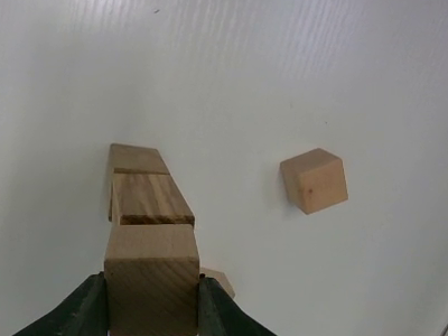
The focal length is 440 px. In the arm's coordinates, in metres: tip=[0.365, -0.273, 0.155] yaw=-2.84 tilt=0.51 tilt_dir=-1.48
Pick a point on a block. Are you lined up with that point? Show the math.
Block: at (152, 258)
Where the gripper would land: (153, 284)
Error right in the picture ~ -0.001 m
Error up in the picture ~ 0.012 m
Picture right, in the arm's axes = (cos(yaw), sin(yaw)) = (cos(-2.84), sin(-2.84)) = (-0.955, -0.297)
Picture up, in the arm's axes = (-sin(yaw), cos(yaw)) = (0.297, -0.955)
Move = error right * picture right + error up * picture up = -0.001 * (-0.955, -0.297) + 0.012 * (0.297, -0.955) = (0.005, -0.011) m
Target = tip + move = (0.365, -0.273) + (0.005, -0.011) = (0.370, -0.284) m
Distance to move = sqrt(0.005**2 + (-0.011)**2) = 0.012 m
Lined up (within 0.02 m)? 0.012 < 0.02, so yes
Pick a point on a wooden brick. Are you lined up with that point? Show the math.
Wooden brick: at (145, 198)
Where the gripper would land: (153, 284)
Error right in the picture ~ 0.001 m
Error up in the picture ~ 0.016 m
Picture right, in the arm's axes = (cos(yaw), sin(yaw)) = (cos(-2.84), sin(-2.84)) = (-0.955, -0.297)
Picture up, in the arm's axes = (-sin(yaw), cos(yaw)) = (0.297, -0.955)
Move = error right * picture right + error up * picture up = 0.001 * (-0.955, -0.297) + 0.016 * (0.297, -0.955) = (0.004, -0.016) m
Target = tip + move = (0.365, -0.273) + (0.004, -0.016) = (0.369, -0.289) m
Distance to move = sqrt(0.004**2 + (-0.016)**2) = 0.016 m
Lined up (within 0.02 m)? 0.016 < 0.02, so yes
